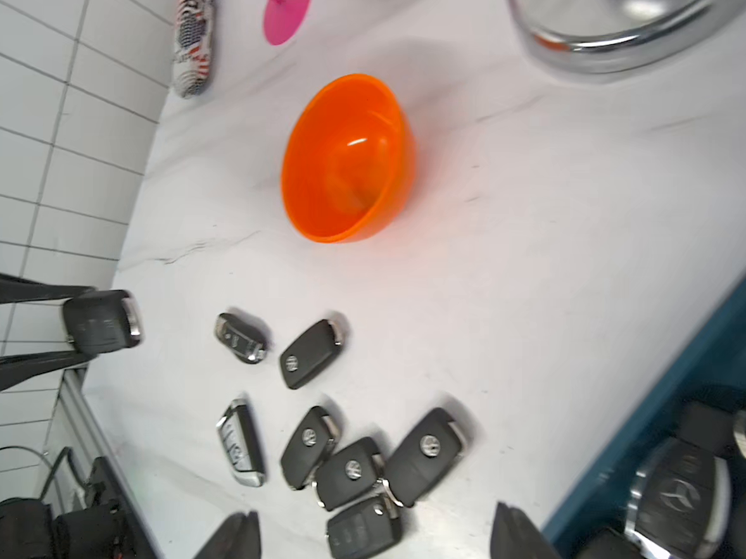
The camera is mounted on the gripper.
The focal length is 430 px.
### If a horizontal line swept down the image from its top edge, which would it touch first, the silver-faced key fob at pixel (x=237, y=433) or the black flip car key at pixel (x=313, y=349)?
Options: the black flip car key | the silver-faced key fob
the black flip car key

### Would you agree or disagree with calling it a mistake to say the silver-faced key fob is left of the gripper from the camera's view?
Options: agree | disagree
disagree

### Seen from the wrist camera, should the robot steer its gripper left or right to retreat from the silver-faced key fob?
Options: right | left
right

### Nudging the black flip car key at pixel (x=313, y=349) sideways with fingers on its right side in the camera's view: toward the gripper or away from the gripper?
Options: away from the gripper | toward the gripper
away from the gripper

